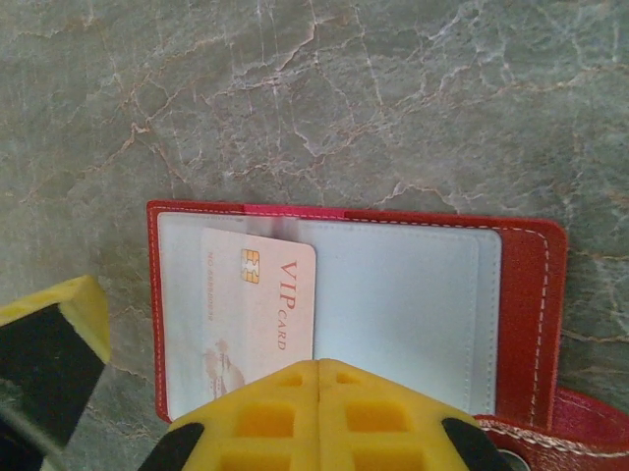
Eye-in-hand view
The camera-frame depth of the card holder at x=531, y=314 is 3.7 inches.
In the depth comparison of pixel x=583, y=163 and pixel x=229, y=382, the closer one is pixel x=583, y=163.
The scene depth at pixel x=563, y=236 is 3.5 inches.
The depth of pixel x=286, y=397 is 2.8 inches.
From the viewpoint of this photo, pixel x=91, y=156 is 8.1 inches away.
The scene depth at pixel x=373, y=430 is 2.9 inches.
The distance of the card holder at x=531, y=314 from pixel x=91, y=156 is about 8.5 inches.
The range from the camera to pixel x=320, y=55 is 4.8 inches.
